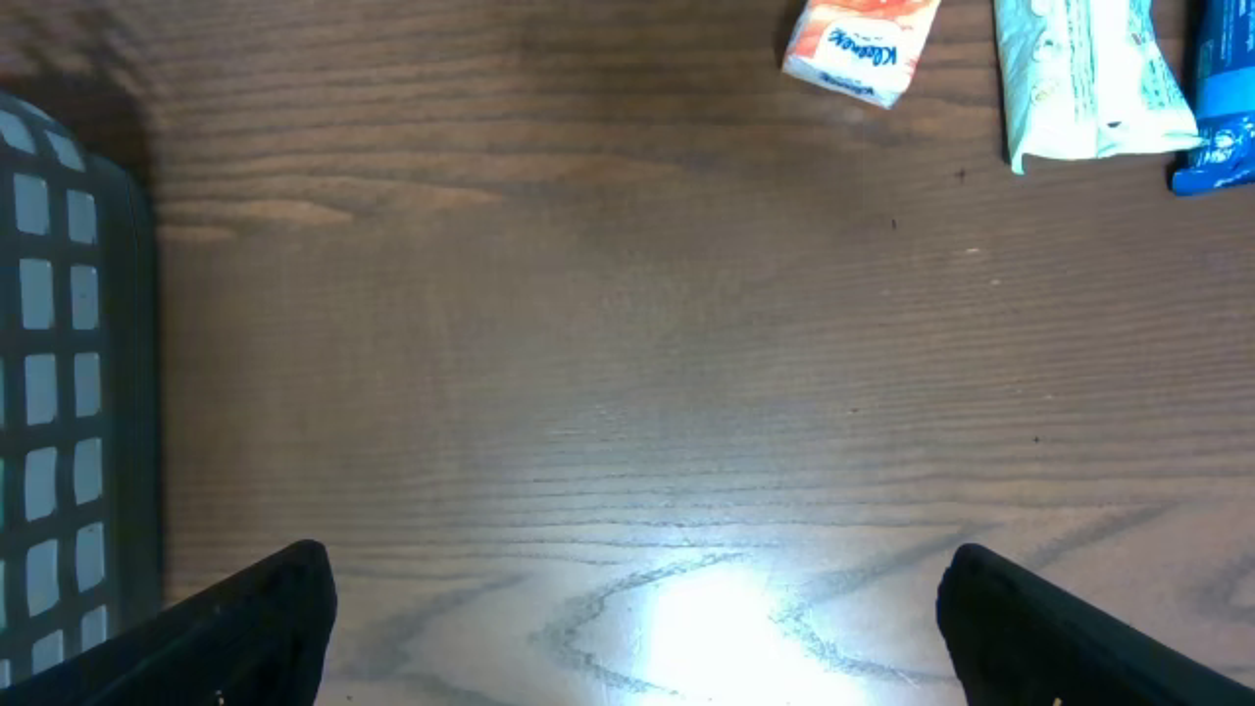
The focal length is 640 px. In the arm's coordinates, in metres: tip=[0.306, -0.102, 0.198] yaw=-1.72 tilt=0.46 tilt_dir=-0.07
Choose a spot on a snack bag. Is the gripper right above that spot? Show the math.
Snack bag: pixel (855, 46)
Going straight down, the gripper lands at: (647, 426)
Gap right in the picture ≈ 0.086 m
Gap up in the picture ≈ 0.166 m
Picture right, in the arm's axes = (cos(yaw), sin(yaw)) = (cos(-1.72), sin(-1.72)) = (-0.149, -0.989)
Picture up, in the arm's axes = (-sin(yaw), cos(yaw)) = (0.989, -0.149)
Move = gap right × picture right + gap up × picture up = 0.086 × (-0.149, -0.989) + 0.166 × (0.989, -0.149) = (0.151, -0.110) m
Goal = tip + move = (0.306, -0.102) + (0.151, -0.110) = (0.457, -0.212) m
Length of the move = √(0.151² + (-0.110)²) = 0.187 m
Lined up (within 0.02 m)? 0.187 ≥ 0.02, so no
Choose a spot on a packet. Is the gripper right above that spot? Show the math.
Packet: pixel (1091, 91)
Going straight down, the gripper lands at: (647, 426)
Gap right in the picture ≈ 0.189 m
Gap up in the picture ≈ 0.149 m
Picture right, in the arm's axes = (cos(yaw), sin(yaw)) = (cos(-1.72), sin(-1.72)) = (-0.149, -0.989)
Picture up, in the arm's axes = (-sin(yaw), cos(yaw)) = (0.989, -0.149)
Move = gap right × picture right + gap up × picture up = 0.189 × (-0.149, -0.989) + 0.149 × (0.989, -0.149) = (0.119, -0.209) m
Goal = tip + move = (0.306, -0.102) + (0.119, -0.209) = (0.425, -0.311) m
Length of the move = √(0.119² + (-0.209)²) = 0.241 m
Lined up (within 0.02 m)? 0.241 ≥ 0.02, so no
